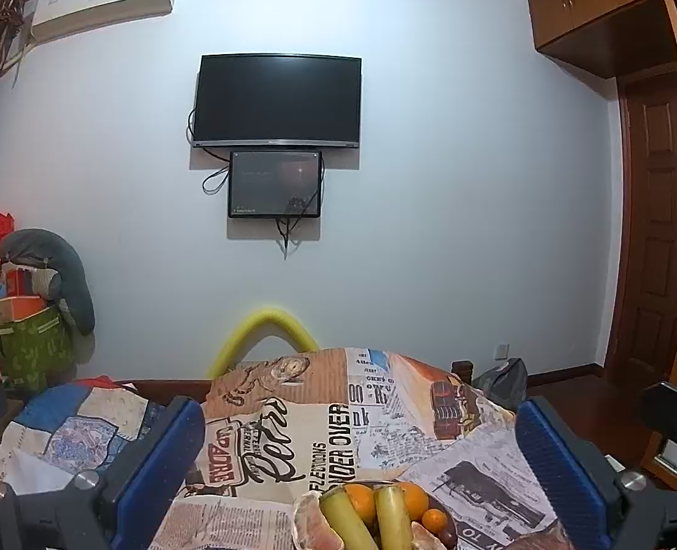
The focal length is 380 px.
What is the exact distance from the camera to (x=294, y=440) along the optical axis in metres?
0.656

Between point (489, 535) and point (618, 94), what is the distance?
8.739 feet

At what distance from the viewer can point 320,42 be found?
157.7 centimetres

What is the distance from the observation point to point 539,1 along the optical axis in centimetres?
157.6

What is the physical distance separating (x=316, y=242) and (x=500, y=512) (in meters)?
1.426

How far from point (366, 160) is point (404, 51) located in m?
0.625

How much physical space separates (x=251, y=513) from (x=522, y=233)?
76.39 inches

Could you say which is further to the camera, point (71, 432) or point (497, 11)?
point (497, 11)

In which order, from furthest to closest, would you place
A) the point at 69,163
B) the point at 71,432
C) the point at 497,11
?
1. the point at 497,11
2. the point at 69,163
3. the point at 71,432

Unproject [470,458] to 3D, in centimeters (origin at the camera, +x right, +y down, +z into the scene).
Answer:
(21.6, 30.3, 54.6)

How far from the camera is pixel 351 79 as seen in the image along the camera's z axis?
61.53 inches

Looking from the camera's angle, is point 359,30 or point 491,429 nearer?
point 491,429

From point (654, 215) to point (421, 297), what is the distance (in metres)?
1.539

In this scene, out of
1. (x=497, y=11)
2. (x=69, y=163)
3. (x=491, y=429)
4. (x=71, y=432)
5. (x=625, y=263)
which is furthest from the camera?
(x=625, y=263)

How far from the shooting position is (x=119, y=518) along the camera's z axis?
0.203ft

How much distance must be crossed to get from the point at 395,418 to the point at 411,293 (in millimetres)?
1140

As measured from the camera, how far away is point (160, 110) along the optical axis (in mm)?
1503

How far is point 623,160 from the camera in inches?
72.51

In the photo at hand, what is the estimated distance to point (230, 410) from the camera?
784mm

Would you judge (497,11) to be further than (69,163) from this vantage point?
Yes

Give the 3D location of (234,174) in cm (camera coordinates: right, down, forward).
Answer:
(-44.4, -43.1, 153.5)

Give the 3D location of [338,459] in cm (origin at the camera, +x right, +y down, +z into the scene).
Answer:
(-0.4, 31.2, 58.6)

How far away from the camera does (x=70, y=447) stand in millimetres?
704
